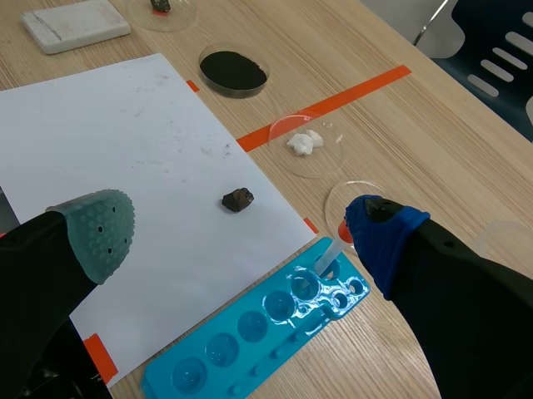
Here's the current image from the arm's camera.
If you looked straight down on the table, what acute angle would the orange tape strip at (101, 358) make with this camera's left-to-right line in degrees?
51
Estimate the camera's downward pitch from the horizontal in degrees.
58
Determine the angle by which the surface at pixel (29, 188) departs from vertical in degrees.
89
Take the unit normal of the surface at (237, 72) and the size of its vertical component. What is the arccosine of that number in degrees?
3
